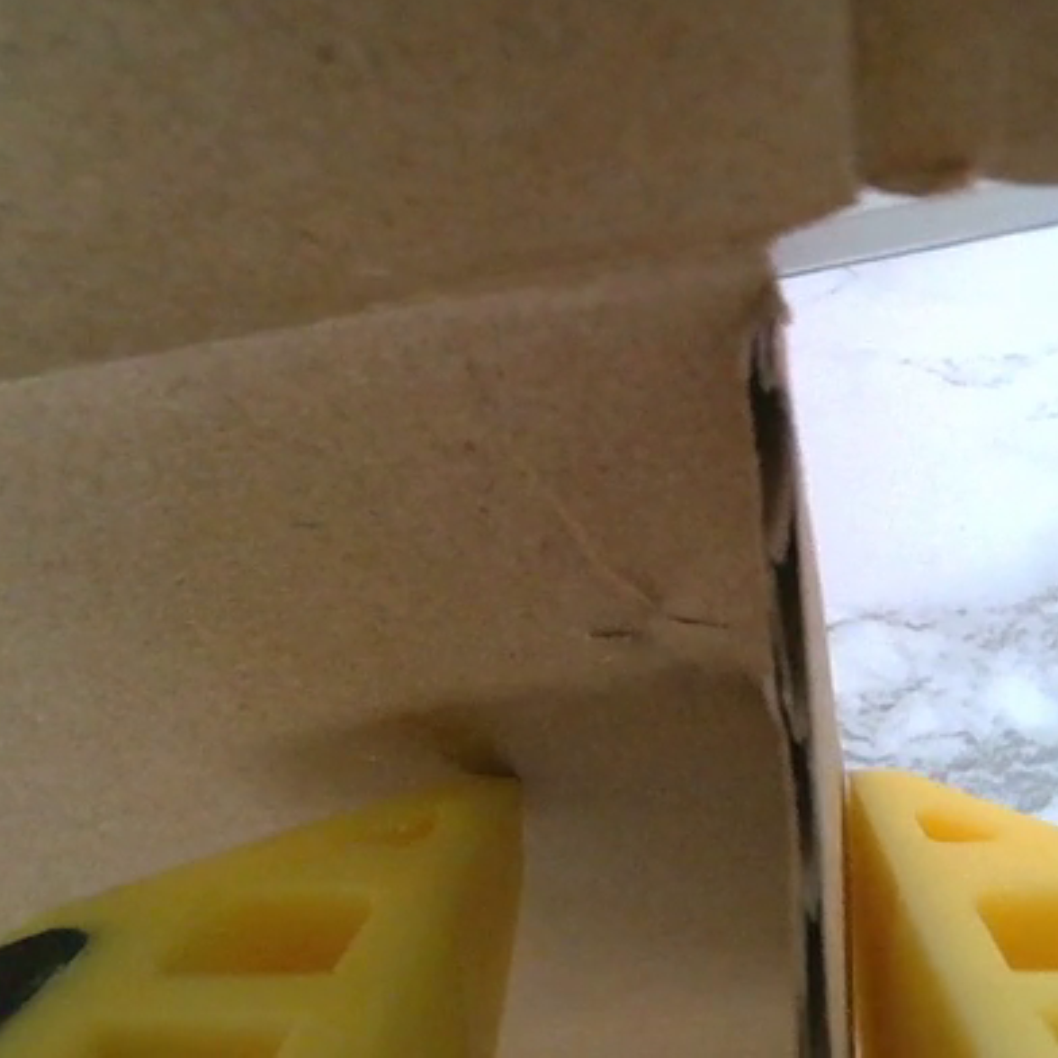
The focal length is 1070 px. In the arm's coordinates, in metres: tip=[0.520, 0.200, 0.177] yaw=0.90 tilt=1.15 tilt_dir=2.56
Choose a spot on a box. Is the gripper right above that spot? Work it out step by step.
Box: pixel (319, 141)
Where the gripper would land: (675, 829)
Offset right in the image ~ -0.007 m
Offset up in the image ~ 0.016 m
Image right, in the arm's axes = (cos(yaw), sin(yaw)) = (cos(0.90), sin(0.90)) = (0.622, 0.783)
Image up, in the arm's axes = (-sin(yaw), cos(yaw)) = (-0.783, 0.622)
Move = offset right * image right + offset up * image up = -0.007 * (0.622, 0.783) + 0.016 * (-0.783, 0.622) = (-0.017, 0.004) m
Target = tip + move = (0.520, 0.200) + (-0.017, 0.004) = (0.503, 0.204) m
Length of the move = sqrt((-0.017)**2 + 0.004**2) = 0.017 m
Lined up (within 0.02 m)? 0.017 < 0.02, so yes
